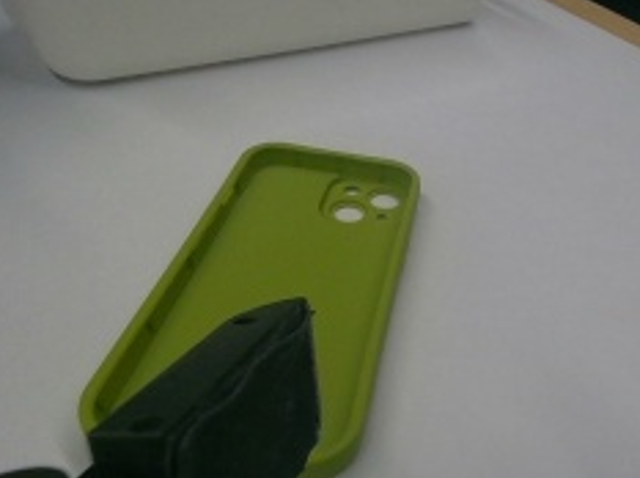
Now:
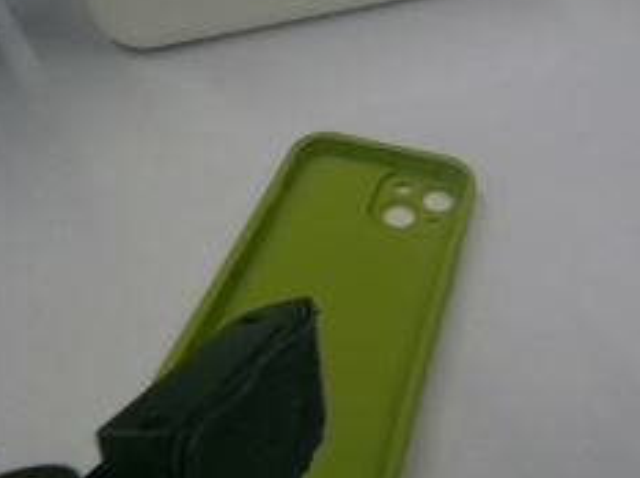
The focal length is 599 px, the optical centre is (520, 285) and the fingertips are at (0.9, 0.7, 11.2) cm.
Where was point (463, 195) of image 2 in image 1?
[408, 195]
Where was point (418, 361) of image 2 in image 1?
[377, 329]
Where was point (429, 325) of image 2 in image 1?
[385, 299]
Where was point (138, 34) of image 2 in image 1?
[84, 67]
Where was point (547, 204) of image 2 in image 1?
[488, 204]
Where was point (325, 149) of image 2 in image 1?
[273, 158]
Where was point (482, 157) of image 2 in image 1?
[424, 166]
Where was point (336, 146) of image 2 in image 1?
[284, 155]
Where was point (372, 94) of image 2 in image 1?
[315, 118]
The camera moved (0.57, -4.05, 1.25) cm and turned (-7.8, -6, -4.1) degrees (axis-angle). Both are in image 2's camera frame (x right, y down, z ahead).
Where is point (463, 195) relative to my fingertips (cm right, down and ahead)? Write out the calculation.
Same point in image 1: (408, 195)
Lens distortion: small
Corrected for the turn = (408, 195) rotated by (7.8, 6, 4.1) degrees = (479, 105)
Shift in y = 105 − 195 = -90 px
Pixels from centre = 105 − 285 = -180 px
Depth = (focal length × move down − pixels from centre × move ahead) / shift = (599 × (-4.05) − (-180) × 1.25) / (-90) = (-2425.95 − (-225)) / (-90) = -2200.95 / (-90) = 24.5 cm
Right of the camera = (x − centre x) × depth / focal length = (463 − 520) × 24.5 / 599 = -2.3 cm
Down from the camera = (y − centre y) × depth / focal length = (195 − 285) × 24.5 / 599 = -3.7 cm
From the fingertips = (right, down, depth) − fingertips = (-2.3, -3.7, 24.5) − (0.9, 0.7, 11.2) = (-3.2, -4.4, 13.3) cm
Between the fingers? no
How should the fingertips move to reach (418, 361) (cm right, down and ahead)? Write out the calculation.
Same point in image 1: (377, 329)
Lens distortion: small
Corrected for the turn = (377, 329) rotated by (7.8, 6, 4.1) degrees = (442, 239)
Shift in y = 239 − 361 = -122 px
Pixels from centre = 239 − 285 = -46 px
Depth = (focal length × move down − pixels from centre × move ahead) / shift = (599 × (-4.05) − (-46) × 1.25) / (-122) = (-2425.95 − (-57.5)) / (-122) = -2368.45 / (-122) = 19.4 cm
Right of the camera = (x − centre x) × depth / focal length = (418 − 520) × 19.4 / 599 = -3.3 cm
Down from the camera = (y − centre y) × depth / focal length = (361 − 285) × 19.4 / 599 = 2.5 cm
From the fingertips = (right, down, depth) − fingertips = (-3.3, 2.5, 19.4) − (0.9, 0.7, 11.2) = (-4.2, 1.8, 8.2) cm
Between the fingers? no
